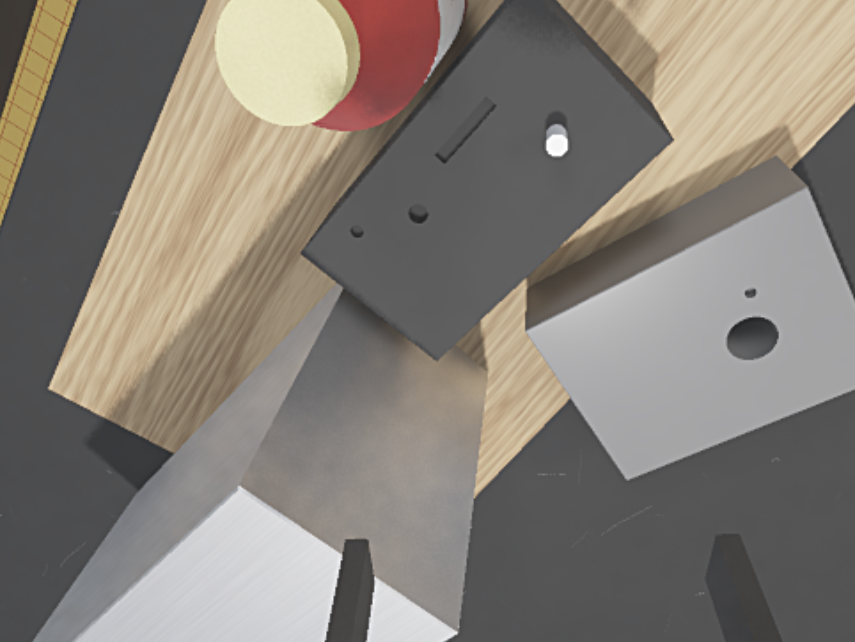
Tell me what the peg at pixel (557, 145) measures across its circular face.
Around 0.007 m.
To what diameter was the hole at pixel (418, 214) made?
Around 0.008 m.
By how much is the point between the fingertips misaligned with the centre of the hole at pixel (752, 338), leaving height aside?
Around 0.110 m.
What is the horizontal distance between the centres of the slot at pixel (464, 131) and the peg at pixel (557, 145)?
Around 0.034 m.
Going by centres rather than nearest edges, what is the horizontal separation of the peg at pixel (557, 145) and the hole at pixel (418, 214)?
Around 0.061 m.
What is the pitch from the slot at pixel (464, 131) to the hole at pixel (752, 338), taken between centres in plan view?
Around 0.157 m.
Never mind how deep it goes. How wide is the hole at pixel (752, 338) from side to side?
Around 0.022 m.
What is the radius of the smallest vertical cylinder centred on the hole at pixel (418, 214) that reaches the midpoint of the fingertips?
Around 0.049 m.
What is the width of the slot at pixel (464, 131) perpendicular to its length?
Around 0.005 m.
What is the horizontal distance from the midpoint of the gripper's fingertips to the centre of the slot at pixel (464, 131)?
Around 0.049 m.
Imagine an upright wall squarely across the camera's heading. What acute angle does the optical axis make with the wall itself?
Around 30 deg.
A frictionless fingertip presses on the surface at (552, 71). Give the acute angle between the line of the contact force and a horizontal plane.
Around 90 deg.
